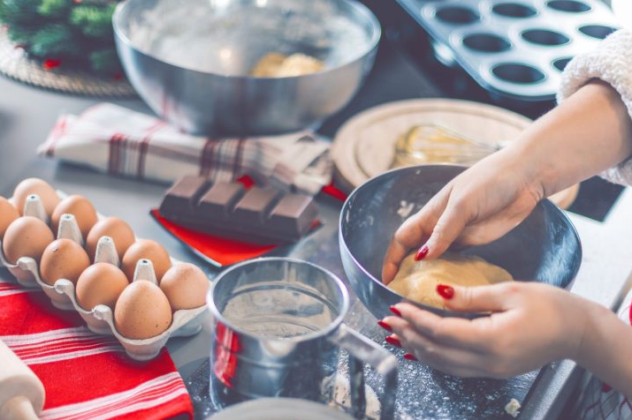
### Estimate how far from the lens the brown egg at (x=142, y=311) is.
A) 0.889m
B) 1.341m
A

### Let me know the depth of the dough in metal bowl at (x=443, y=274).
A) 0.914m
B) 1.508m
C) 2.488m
A

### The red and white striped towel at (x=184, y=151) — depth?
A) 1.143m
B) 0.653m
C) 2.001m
A

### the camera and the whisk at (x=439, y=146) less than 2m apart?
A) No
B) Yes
B

